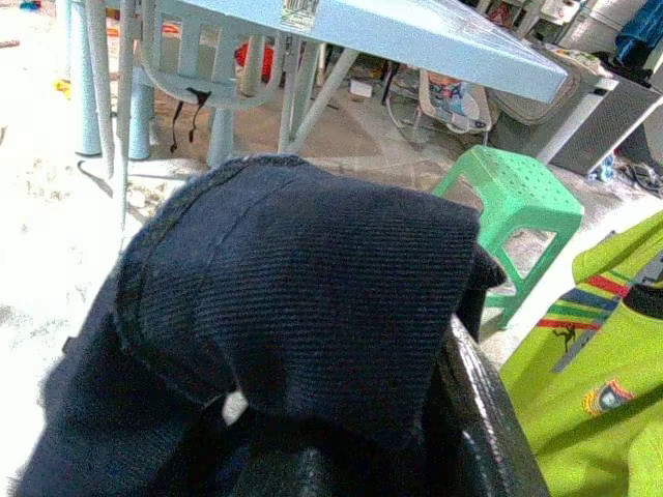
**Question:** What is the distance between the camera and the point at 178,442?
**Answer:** 7.3 centimeters

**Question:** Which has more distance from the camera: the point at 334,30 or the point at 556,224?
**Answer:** the point at 556,224

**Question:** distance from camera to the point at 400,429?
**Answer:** 5.8 centimeters

